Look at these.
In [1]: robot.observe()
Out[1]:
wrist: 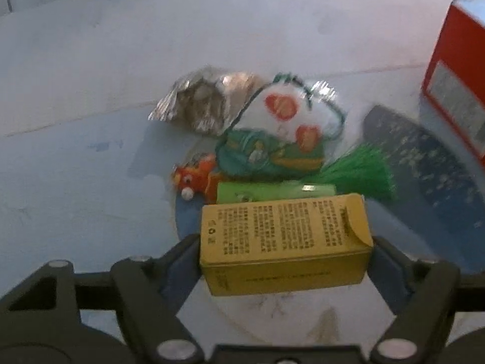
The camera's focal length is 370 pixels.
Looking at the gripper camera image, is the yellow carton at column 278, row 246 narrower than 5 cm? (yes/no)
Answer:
Yes
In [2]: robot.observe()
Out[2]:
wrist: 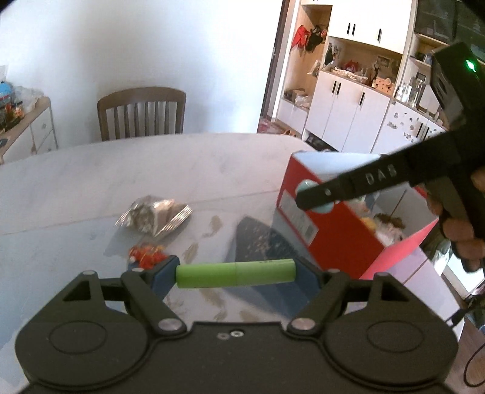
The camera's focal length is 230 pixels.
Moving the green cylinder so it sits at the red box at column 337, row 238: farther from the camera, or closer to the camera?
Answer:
Farther
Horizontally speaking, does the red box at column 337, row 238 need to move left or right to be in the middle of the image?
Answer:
Left
